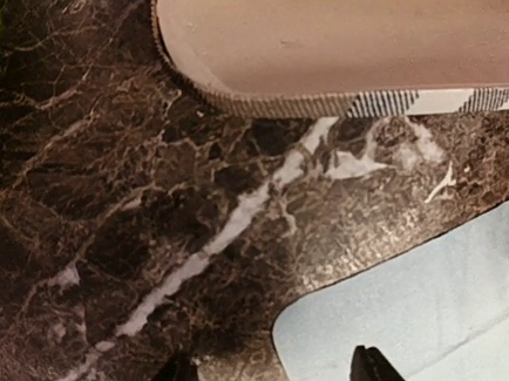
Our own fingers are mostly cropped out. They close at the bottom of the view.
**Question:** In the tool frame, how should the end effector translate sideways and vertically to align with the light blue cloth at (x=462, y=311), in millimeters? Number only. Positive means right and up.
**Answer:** (74, -25)

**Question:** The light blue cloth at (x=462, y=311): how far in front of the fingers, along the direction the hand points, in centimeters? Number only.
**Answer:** 3.8

